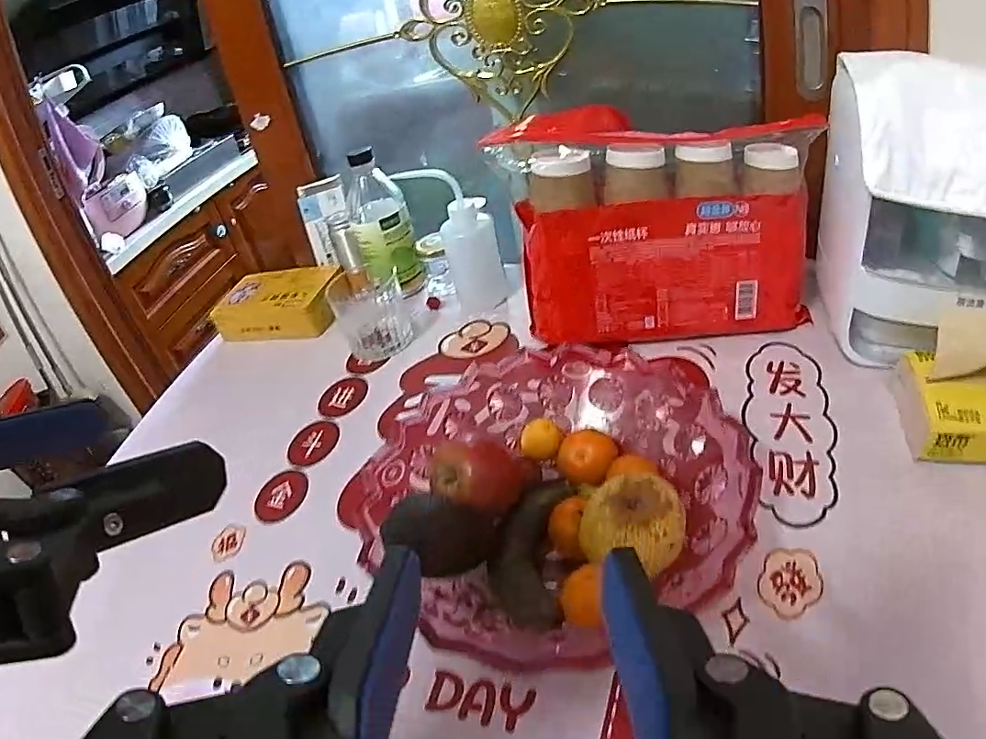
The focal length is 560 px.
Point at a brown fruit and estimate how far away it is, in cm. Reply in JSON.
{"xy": [633, 510], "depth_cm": 32.7}
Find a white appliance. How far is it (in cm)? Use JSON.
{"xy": [964, 191], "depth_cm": 29.8}
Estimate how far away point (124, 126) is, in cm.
136.9
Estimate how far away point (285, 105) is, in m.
0.63
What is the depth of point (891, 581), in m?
0.32
